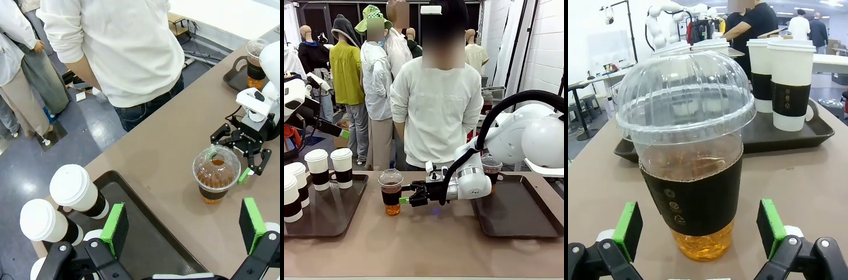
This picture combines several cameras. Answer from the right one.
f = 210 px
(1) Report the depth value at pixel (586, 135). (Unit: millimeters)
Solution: Approximately 2760 millimeters.
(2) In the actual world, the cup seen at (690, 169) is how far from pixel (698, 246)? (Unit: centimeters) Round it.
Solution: Approximately 9 centimeters.
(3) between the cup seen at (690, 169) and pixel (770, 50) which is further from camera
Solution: Pixel (770, 50).
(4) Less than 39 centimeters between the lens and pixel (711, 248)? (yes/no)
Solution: Yes.
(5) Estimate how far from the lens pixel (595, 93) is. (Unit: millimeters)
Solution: Approximately 3560 millimeters.
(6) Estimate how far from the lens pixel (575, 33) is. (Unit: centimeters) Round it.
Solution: Approximately 277 centimeters.
